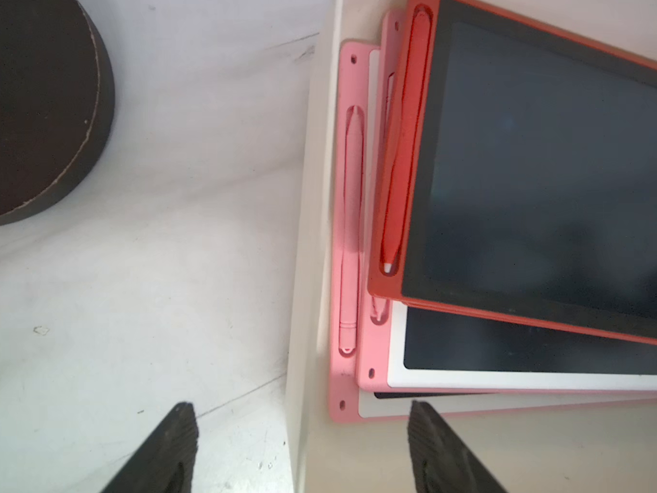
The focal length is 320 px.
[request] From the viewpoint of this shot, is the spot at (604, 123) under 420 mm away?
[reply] yep
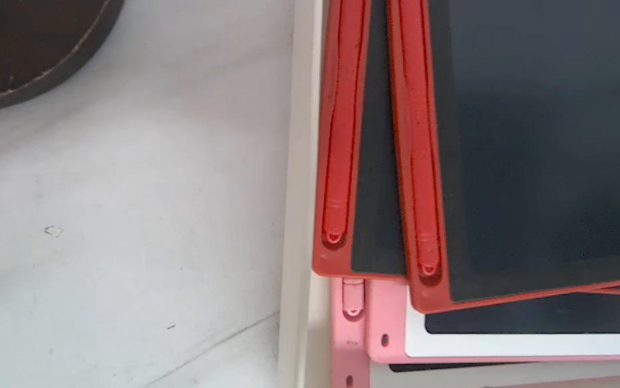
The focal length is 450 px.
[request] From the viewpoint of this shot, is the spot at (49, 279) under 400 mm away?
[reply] yep
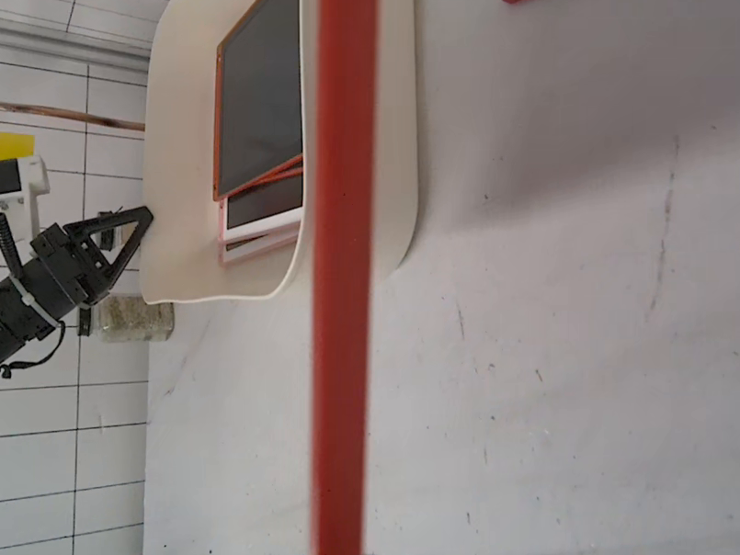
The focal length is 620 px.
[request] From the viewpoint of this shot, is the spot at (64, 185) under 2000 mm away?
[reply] yep
